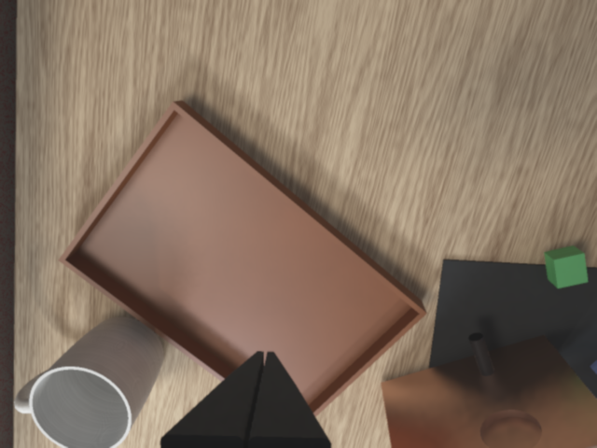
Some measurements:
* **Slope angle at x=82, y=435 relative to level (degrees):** 90 deg
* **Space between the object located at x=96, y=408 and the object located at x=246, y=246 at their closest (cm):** 1.2 cm
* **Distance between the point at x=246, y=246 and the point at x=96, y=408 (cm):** 17.8 cm
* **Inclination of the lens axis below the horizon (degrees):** 72 deg
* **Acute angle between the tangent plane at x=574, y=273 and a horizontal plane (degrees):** 0 deg
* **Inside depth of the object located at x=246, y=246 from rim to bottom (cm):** 1.7 cm
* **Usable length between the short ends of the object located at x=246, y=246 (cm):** 22.5 cm
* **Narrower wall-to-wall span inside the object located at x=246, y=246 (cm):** 14.4 cm
